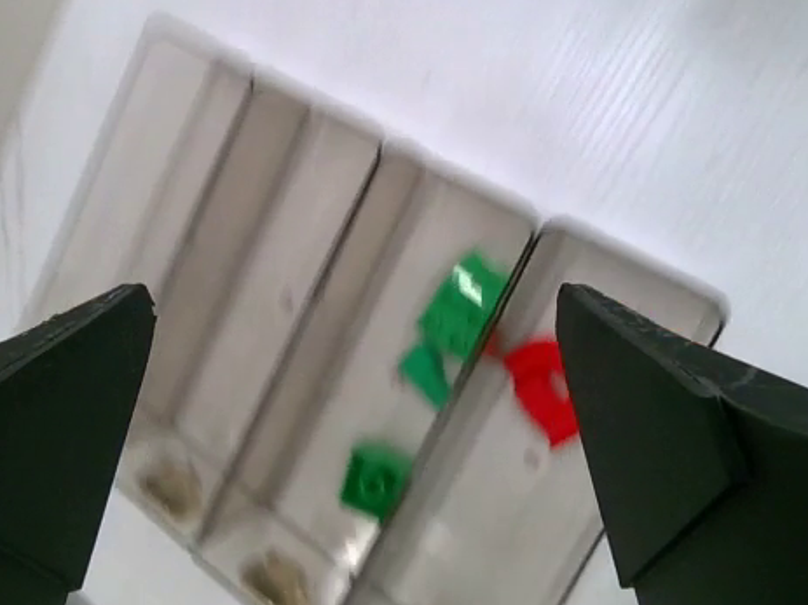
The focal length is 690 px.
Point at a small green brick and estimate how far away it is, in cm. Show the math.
Position in the image: (379, 469)
Edges: (360, 512), (388, 446)
Size in the image = √((388 − 360)² + (512 − 446)²) = 72 px
Physical size ≈ 3.6 cm
Depth = focal length × physical size / size in the image = 690 × 3.6 / 72 = 34.5 cm
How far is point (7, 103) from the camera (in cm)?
47.9
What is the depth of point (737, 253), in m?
0.30
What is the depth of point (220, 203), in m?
0.42
